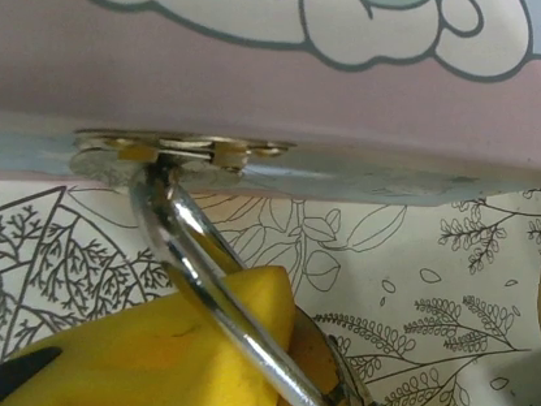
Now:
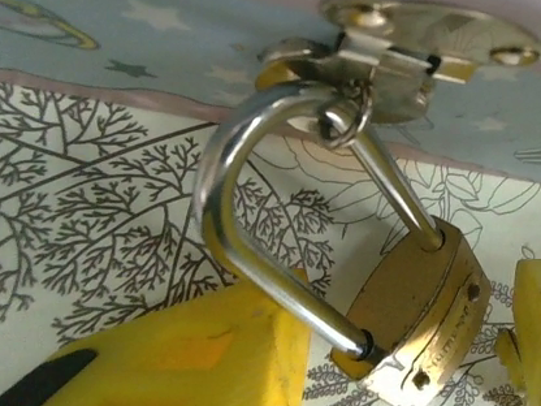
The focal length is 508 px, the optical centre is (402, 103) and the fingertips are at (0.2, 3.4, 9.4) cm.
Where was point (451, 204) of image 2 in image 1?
[308, 247]
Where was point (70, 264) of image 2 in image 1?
out of view
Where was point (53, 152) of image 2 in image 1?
out of view
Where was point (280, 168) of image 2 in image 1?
[123, 227]
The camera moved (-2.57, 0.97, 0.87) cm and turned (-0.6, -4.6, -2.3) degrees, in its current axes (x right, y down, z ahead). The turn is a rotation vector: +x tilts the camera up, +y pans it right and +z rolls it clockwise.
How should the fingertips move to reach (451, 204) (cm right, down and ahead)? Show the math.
Match in image 1: (308, 247)
Lens distortion: small
Corrected for the turn = (308, 247) rotated by (0.6, 4.6, 2.3) degrees = (344, 237)
Disparity in x = 344 - 451 = -107 px
Pixels from centre = 344 - 402 = -58 px
Depth = (focal length * move right - pixels from centre * move ahead) / disparity = (508 * (-2.57) - (-58) * 0.87) / (-107) = (-1305.56 - (-50.46)) / (-107) = -1255.1 / (-107) = 11.7 cm
Right of the camera = (x - centre x) * depth / focal length = (451 - 402) * 11.7 / 508 = 1.1 cm
Down from the camera = (y - centre y) * depth / focal length = (204 - 103) * 11.7 / 508 = 2.3 cm
Offset = (right, down, depth) - fingertips = (1.1, 2.3, 11.7) - (0.2, 3.4, 9.4) = (0.9, -1.1, 2.3) cm
Between the fingers? no
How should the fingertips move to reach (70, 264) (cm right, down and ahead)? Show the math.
Match in image 1: out of view, so can't triangulate
Estimated depth: about 8.2 cm
Right of the camera = (x - centre x) * depth / focal length = (70 - 402) * 8.2 / 508 = -5.4 cm
Down from the camera = (y - centre y) * depth / focal length = (264 - 103) * 8.2 / 508 = 2.6 cm
Offset = (right, down, depth) - fingertips = (-5.4, 2.6, 8.2) - (0.2, 3.4, 9.4) = (-5.6, -0.8, -1.2) cm
Between the fingers? no
